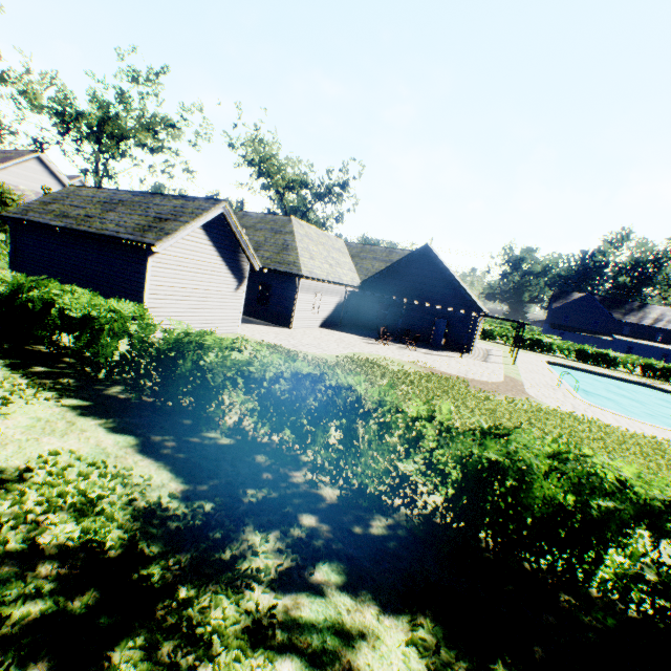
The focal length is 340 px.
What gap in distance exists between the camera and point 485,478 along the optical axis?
437 cm

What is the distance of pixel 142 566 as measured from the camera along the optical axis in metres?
3.44

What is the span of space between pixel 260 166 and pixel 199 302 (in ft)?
131

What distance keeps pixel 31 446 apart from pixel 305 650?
15.5 ft

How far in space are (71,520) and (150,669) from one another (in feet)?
6.58

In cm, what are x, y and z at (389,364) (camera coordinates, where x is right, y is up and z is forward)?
(267, -142, 1656)

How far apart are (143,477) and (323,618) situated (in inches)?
123

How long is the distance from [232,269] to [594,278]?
92.8 m

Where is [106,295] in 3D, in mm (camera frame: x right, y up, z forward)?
(-8951, 1577, 13109)

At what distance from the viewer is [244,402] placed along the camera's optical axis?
6930mm

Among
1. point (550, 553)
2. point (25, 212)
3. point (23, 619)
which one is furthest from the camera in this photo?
point (25, 212)

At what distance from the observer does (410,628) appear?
3438 mm

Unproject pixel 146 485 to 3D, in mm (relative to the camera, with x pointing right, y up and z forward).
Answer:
(-2642, -2100, 4684)

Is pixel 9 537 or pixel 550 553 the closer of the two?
pixel 9 537

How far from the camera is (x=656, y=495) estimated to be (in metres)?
4.00

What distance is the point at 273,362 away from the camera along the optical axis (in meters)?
5.79

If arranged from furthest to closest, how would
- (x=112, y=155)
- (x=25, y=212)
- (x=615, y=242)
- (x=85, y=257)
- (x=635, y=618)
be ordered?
1. (x=615, y=242)
2. (x=112, y=155)
3. (x=25, y=212)
4. (x=85, y=257)
5. (x=635, y=618)

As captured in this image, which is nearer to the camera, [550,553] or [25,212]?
[550,553]

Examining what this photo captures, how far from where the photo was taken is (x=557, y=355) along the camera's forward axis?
3978 cm

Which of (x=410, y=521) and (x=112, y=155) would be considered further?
(x=112, y=155)

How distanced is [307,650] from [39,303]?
10.3 meters

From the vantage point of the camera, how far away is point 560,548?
3.90m

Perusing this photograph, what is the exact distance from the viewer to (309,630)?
10.5 ft
